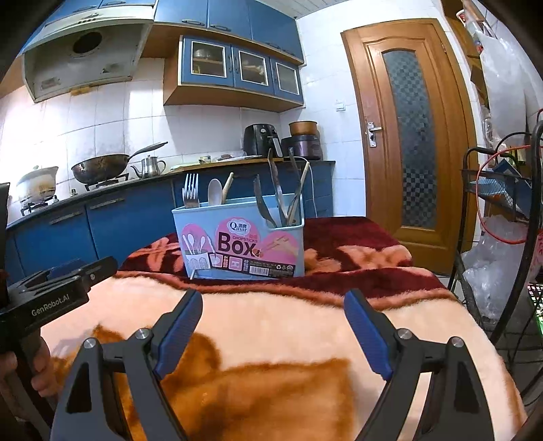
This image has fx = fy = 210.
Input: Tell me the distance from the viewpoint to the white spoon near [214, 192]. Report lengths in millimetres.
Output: Depth: 310 mm.
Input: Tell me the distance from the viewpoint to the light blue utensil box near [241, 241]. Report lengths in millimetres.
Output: Depth: 272 mm.
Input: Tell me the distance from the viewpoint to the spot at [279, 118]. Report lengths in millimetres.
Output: Depth: 1755 mm.
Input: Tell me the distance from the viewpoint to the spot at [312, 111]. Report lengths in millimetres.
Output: Depth: 1518 mm.
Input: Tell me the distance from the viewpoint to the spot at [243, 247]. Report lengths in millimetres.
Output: Depth: 275 mm.
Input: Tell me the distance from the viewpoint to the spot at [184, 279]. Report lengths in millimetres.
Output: Depth: 297 mm.
